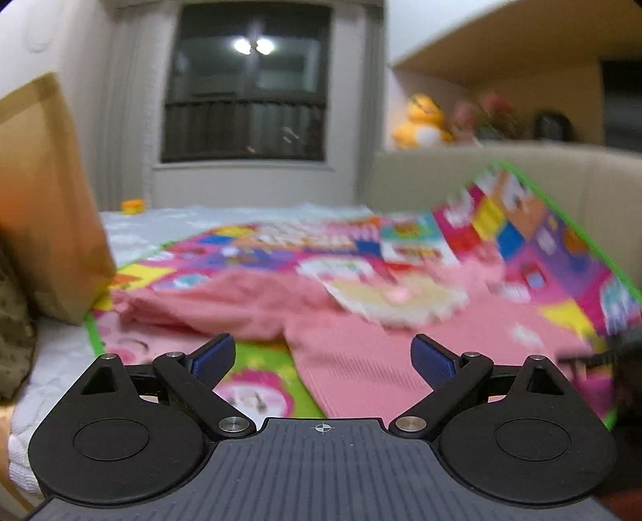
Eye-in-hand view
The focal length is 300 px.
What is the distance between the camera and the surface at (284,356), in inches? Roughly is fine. roughly 12 inches
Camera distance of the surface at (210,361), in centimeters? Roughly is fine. roughly 11 centimeters
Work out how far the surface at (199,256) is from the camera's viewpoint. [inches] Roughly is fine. roughly 25 inches
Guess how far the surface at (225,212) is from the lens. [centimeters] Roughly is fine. roughly 125 centimeters
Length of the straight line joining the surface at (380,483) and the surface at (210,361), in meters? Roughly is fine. roughly 0.08 meters
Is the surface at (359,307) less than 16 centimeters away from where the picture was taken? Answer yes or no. no
